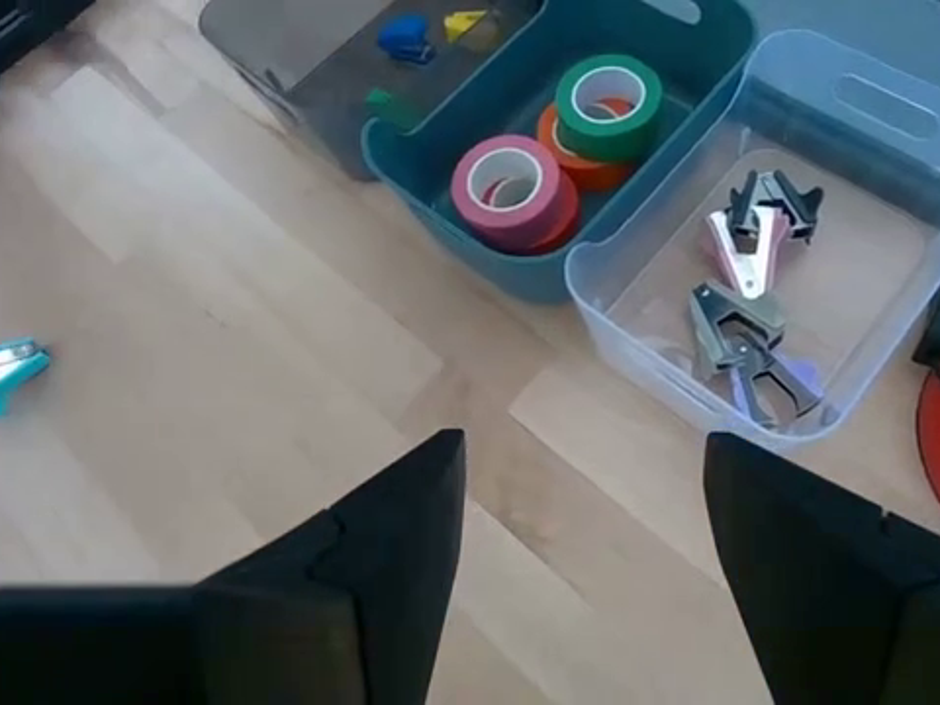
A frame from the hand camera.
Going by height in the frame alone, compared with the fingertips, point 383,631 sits lower.
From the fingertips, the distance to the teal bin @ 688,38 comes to 35.2 cm.
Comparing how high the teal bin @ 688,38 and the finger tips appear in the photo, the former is higher.
